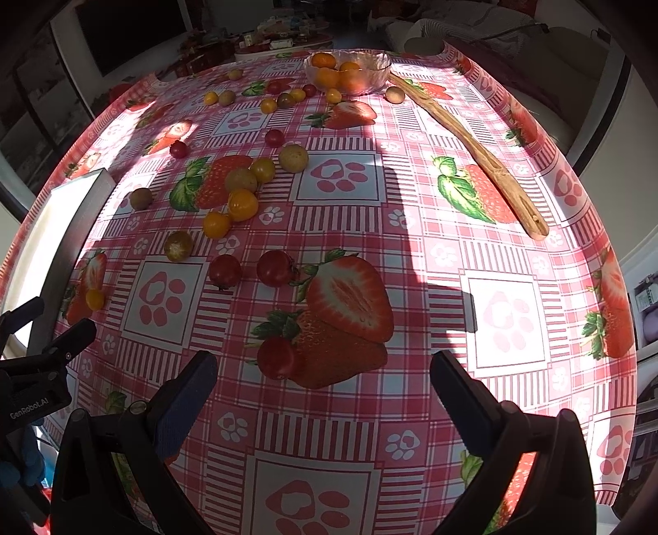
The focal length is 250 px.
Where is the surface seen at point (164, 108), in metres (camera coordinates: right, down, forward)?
(-0.320, -0.351, 0.348)

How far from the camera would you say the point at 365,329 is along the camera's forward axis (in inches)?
5.62

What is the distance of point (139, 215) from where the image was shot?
0.675 ft

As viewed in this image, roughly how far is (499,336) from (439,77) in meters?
0.455

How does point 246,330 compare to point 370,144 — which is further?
point 370,144

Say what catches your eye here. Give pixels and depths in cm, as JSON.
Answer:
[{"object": "wooden stick", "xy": [472, 152], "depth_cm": 20.3}, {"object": "red cherry tomato", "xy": [279, 356], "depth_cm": 12.4}]

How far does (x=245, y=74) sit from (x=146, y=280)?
1.522 ft

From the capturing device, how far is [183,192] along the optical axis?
0.209 meters

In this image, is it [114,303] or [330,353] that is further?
[114,303]

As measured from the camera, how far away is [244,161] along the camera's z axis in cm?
22.0

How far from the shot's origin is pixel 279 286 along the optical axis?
159 mm

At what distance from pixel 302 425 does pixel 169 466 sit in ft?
0.325

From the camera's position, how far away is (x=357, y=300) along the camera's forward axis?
15.0cm

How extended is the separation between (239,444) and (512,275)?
0.707 feet

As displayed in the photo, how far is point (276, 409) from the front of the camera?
0.415ft

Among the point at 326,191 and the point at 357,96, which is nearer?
the point at 326,191

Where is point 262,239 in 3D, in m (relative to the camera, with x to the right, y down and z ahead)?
(-0.043, -0.030, 0.176)

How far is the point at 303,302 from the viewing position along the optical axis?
0.503 feet
